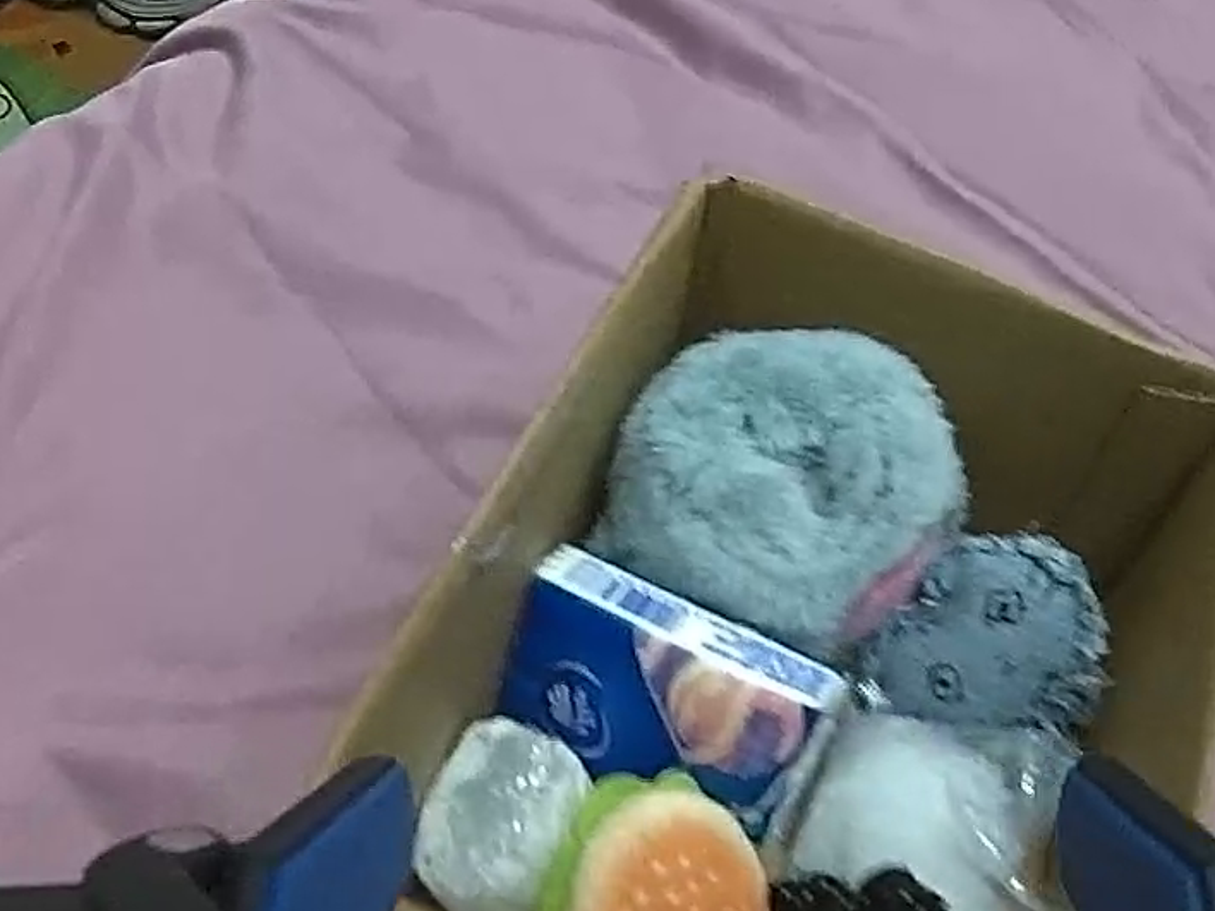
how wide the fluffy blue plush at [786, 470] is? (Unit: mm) I'd estimate 74 millimeters.
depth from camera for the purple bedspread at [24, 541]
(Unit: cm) Around 30 centimeters.
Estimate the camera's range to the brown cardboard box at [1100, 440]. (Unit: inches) Roughly 13 inches from the viewpoint.
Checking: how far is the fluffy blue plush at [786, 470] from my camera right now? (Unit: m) I'd say 0.29 meters.
